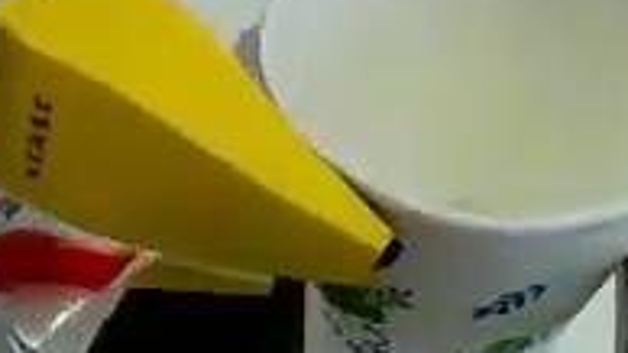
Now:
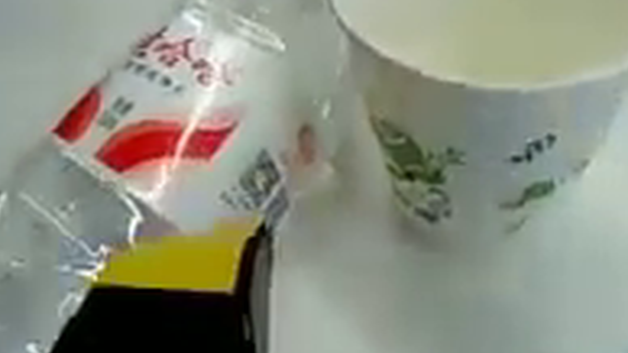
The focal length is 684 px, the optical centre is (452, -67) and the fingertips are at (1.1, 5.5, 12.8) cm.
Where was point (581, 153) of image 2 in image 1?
[566, 307]
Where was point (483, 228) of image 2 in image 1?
out of view
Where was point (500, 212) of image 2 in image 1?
out of view
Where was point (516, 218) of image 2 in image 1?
out of view
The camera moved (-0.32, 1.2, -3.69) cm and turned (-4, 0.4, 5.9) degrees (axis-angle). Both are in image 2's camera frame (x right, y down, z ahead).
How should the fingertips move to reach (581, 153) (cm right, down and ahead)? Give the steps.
Same point in image 1: (566, 307)
Lens distortion: too large to triangulate
Depth ≈ 14.3 cm
Right of the camera ≈ 2.8 cm
Down from the camera ≈ 4.8 cm
From the fingertips = (right, down, depth) - fingertips = (2.8, 4.8, 14.3) - (1.1, 5.5, 12.8) = (1.7, -0.7, 1.5) cm
Between the fingers? no
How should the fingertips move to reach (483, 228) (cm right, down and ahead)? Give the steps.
Same point in image 1: out of view, so can't triangulate
Depth ≈ 15.8 cm
Right of the camera ≈ 0.8 cm
Down from the camera ≈ 7.3 cm
From the fingertips = (right, down, depth) - fingertips = (0.8, 7.3, 15.8) - (1.1, 5.5, 12.8) = (-0.3, 1.8, 3.0) cm
Between the fingers? no
